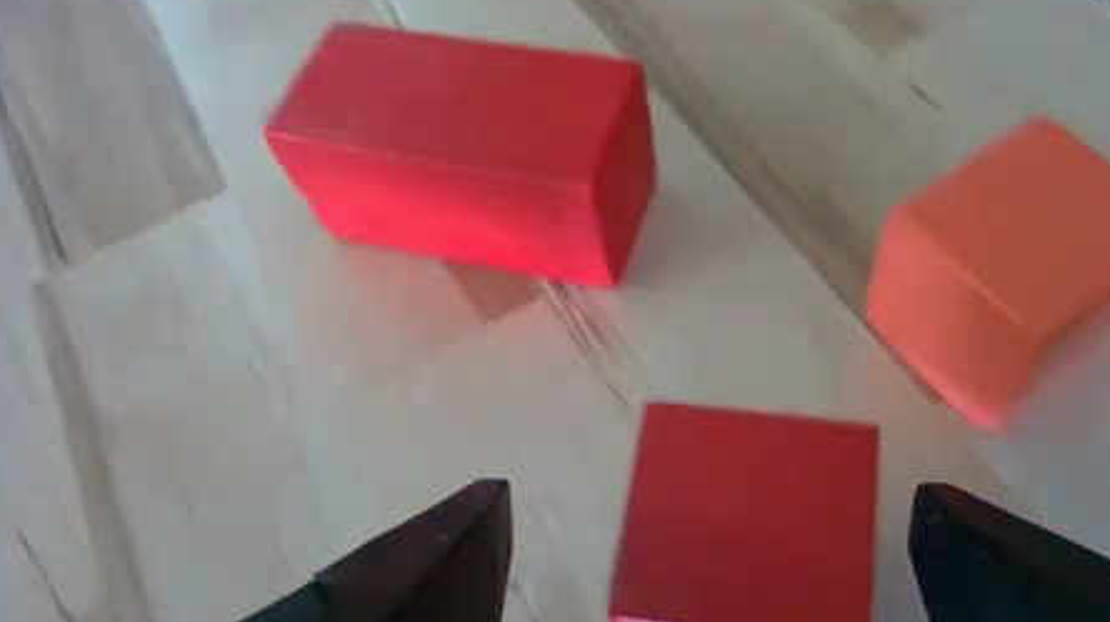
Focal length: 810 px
**Question:** Find a red bar. Give the pixel, then the depth in centimetres.
**Answer:** [466, 151], 13.1 cm

**Question:** Give the pixel coordinates of a small red cube.
**Answer:** [746, 540]

**Question:** Could a parallel gripper set to 1 cm close around the orange cube at [1023, 263]? (Y/N)
**Answer:** N

